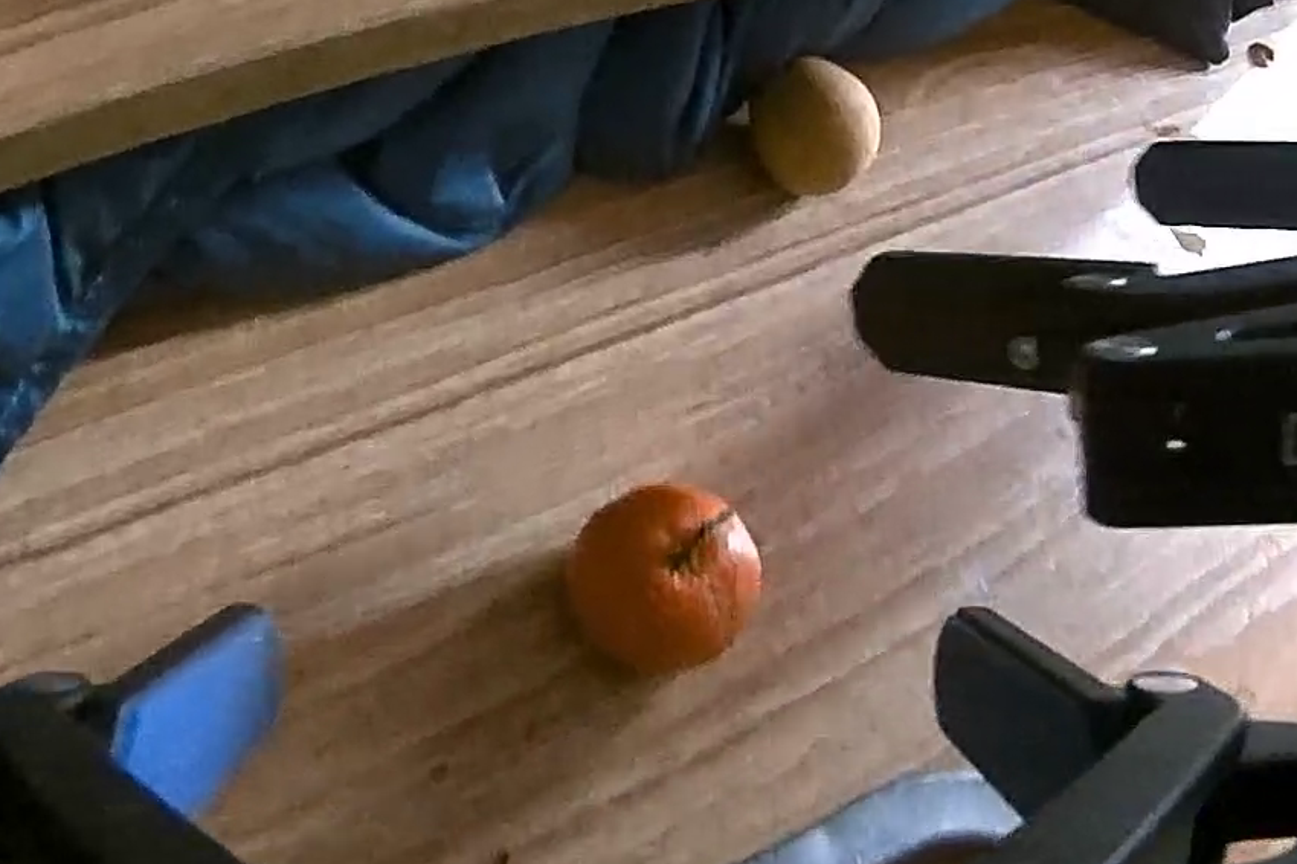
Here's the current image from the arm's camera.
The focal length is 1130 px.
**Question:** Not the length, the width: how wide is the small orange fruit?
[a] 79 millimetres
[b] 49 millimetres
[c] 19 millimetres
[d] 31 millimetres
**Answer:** d

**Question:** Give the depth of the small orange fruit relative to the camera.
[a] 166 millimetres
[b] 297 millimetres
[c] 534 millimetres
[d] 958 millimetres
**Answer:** a

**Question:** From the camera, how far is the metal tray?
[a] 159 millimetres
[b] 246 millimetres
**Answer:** a

